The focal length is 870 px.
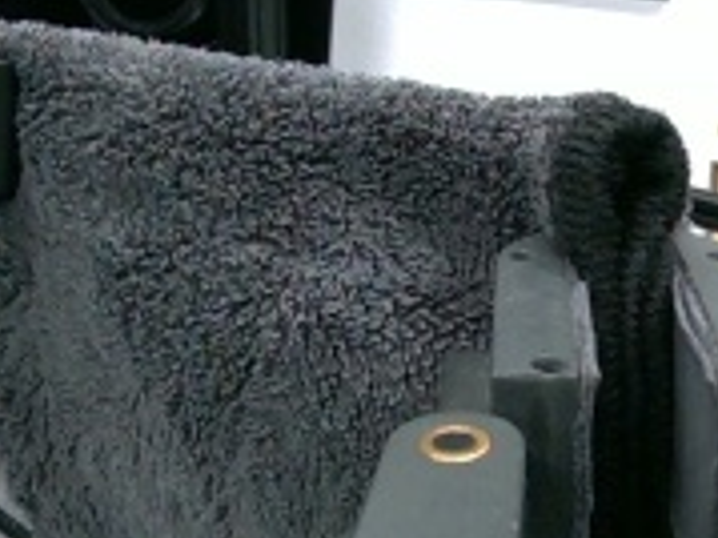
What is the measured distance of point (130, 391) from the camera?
0.569 ft

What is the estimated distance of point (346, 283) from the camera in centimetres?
12.5

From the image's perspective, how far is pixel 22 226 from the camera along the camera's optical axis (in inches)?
7.00

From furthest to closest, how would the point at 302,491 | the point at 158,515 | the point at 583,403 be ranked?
the point at 158,515
the point at 302,491
the point at 583,403

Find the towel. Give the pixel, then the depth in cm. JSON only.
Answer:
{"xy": [270, 311], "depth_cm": 13.6}

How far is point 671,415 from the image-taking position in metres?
0.089

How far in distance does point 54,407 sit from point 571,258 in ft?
0.428

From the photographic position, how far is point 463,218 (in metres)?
0.110

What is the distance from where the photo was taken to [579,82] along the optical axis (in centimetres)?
137.1

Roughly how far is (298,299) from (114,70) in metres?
0.053

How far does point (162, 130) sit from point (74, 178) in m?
0.022

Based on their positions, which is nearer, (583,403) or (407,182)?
(583,403)

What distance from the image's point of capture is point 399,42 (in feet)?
5.285

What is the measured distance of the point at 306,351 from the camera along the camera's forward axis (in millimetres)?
133

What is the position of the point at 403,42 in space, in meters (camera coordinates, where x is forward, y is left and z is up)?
(1.602, -0.085, 0.416)

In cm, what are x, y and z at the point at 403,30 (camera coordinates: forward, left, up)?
(159.3, -8.4, 43.6)
